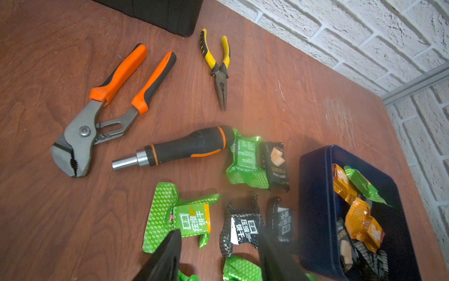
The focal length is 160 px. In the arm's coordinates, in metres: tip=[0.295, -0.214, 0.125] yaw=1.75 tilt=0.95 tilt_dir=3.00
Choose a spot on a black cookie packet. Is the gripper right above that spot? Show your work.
Black cookie packet: pixel (272, 149)
Spot straight below the gripper: (187, 226)
Gap right in the picture: about 0.136 m
Gap up in the picture: about 0.107 m
Picture right, in the arm's axes = (cos(yaw), sin(yaw)) = (cos(1.75), sin(1.75)) = (-0.178, 0.984)
Picture up, in the arm's axes = (-sin(yaw), cos(yaw)) = (-0.984, -0.178)
Move = gap right * picture right + gap up * picture up = 0.136 * (-0.178, 0.984) + 0.107 * (-0.984, -0.178) = (-0.129, 0.115) m
New position = tip + move = (0.295, -0.214) + (-0.129, 0.115) = (0.166, -0.099) m
Length of the move = sqrt((-0.129)^2 + 0.115^2) = 0.173 m
Lined up (within 0.02 m)? 0.173 >= 0.02, so no
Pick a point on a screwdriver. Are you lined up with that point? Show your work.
Screwdriver: pixel (204, 142)
Spot straight below the gripper: (187, 226)
Gap right in the picture: about 0.011 m
Gap up in the picture: about 0.090 m
Picture right, in the arm's axes = (cos(yaw), sin(yaw)) = (cos(1.75), sin(1.75)) = (-0.178, 0.984)
Picture up, in the arm's axes = (-sin(yaw), cos(yaw)) = (-0.984, -0.178)
Move = gap right * picture right + gap up * picture up = 0.011 * (-0.178, 0.984) + 0.090 * (-0.984, -0.178) = (-0.091, -0.005) m
New position = tip + move = (0.295, -0.214) + (-0.091, -0.005) = (0.204, -0.219) m
Length of the move = sqrt((-0.091)^2 + (-0.005)^2) = 0.091 m
Lined up (within 0.02 m)? 0.091 >= 0.02, so no
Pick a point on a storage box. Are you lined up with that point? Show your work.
Storage box: pixel (321, 205)
Spot straight below the gripper: (187, 226)
Gap right in the picture: about 0.197 m
Gap up in the picture: about 0.023 m
Picture right, in the arm's axes = (cos(yaw), sin(yaw)) = (cos(1.75), sin(1.75)) = (-0.178, 0.984)
Picture up, in the arm's axes = (-sin(yaw), cos(yaw)) = (-0.984, -0.178)
Move = gap right * picture right + gap up * picture up = 0.197 * (-0.178, 0.984) + 0.023 * (-0.984, -0.178) = (-0.058, 0.190) m
New position = tip + move = (0.295, -0.214) + (-0.058, 0.190) = (0.237, -0.024) m
Length of the move = sqrt((-0.058)^2 + 0.190^2) = 0.199 m
Lined up (within 0.02 m)? 0.199 >= 0.02, so no
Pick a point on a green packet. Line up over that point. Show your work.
Green packet: pixel (244, 172)
Spot straight below the gripper: (187, 226)
Gap right in the picture: about 0.076 m
Gap up in the picture: about 0.065 m
Picture right, in the arm's axes = (cos(yaw), sin(yaw)) = (cos(1.75), sin(1.75)) = (-0.178, 0.984)
Picture up, in the arm's axes = (-sin(yaw), cos(yaw)) = (-0.984, -0.178)
Move = gap right * picture right + gap up * picture up = 0.076 * (-0.178, 0.984) + 0.065 * (-0.984, -0.178) = (-0.077, 0.063) m
New position = tip + move = (0.295, -0.214) + (-0.077, 0.063) = (0.218, -0.151) m
Length of the move = sqrt((-0.077)^2 + 0.063^2) = 0.099 m
Lined up to begin with (within 0.02 m)? 0.099 >= 0.02, so no
